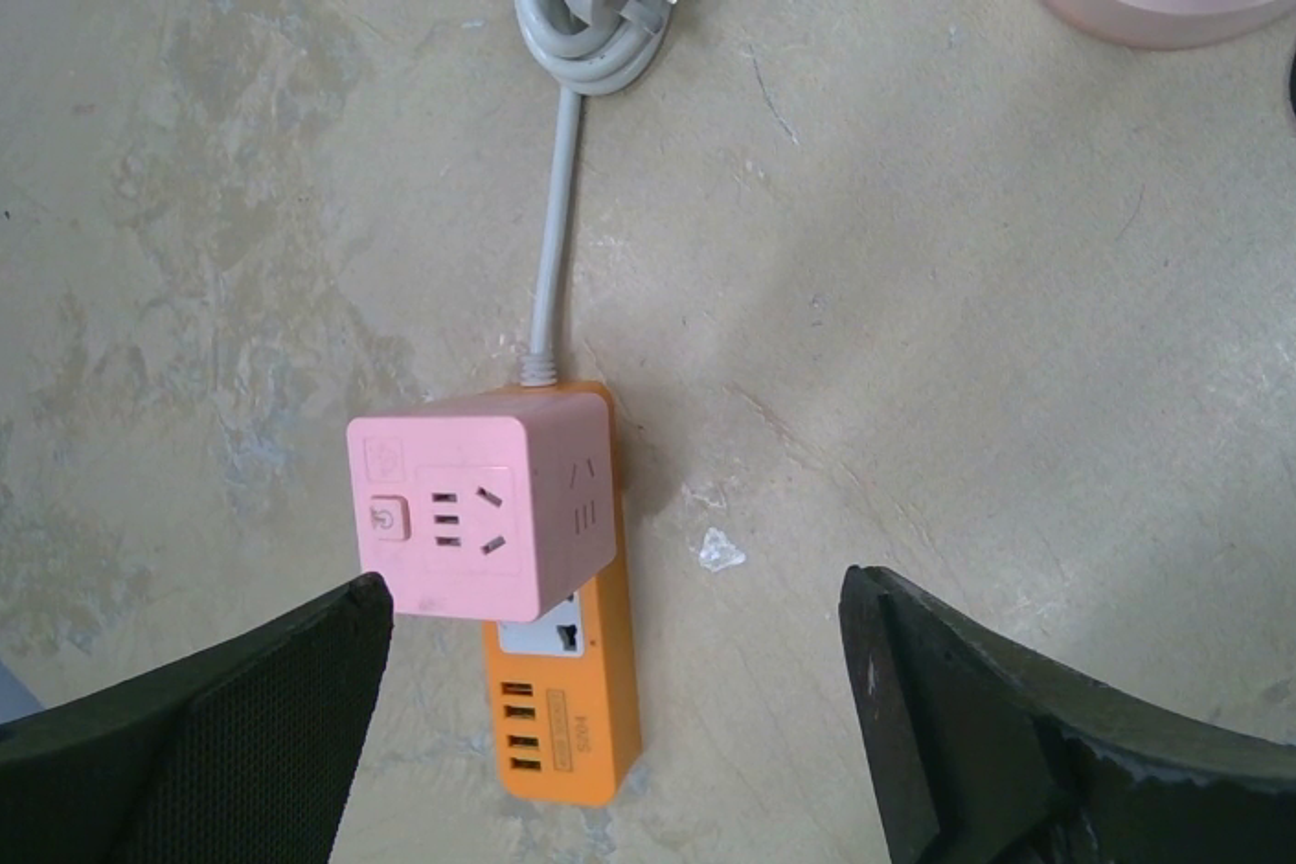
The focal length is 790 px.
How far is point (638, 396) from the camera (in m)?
0.295
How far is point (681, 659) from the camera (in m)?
0.310
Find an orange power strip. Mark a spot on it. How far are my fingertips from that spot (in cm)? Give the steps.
Where the fingertips would meet: at (627, 578), depth: about 14.8 cm
Orange power strip: at (563, 699), depth: about 29.2 cm
Ahead = object depth - fingertip depth = 29.2 - 14.8 = 14.4 cm
Right of the fingertips: about -3.2 cm
Down from the fingertips: about 6.9 cm
Total distance = sqrt(ahead^2 + right^2 + down^2) = sqrt(14.4^2 + (-3.2)^2 + 6.9^2) = 16.3 cm
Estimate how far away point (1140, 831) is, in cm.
6.0
